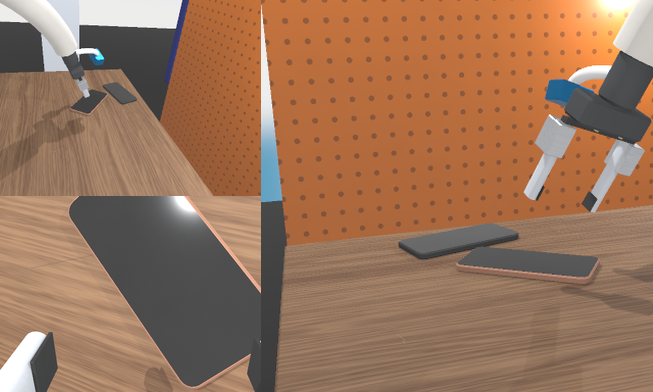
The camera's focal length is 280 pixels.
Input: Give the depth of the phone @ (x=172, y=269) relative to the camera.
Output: 0.175 meters
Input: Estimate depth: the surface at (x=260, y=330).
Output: 0.157 meters
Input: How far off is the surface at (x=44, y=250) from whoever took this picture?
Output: 0.222 meters
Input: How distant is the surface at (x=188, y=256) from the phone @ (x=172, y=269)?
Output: 0.012 meters
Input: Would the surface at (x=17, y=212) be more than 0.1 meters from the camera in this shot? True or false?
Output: true
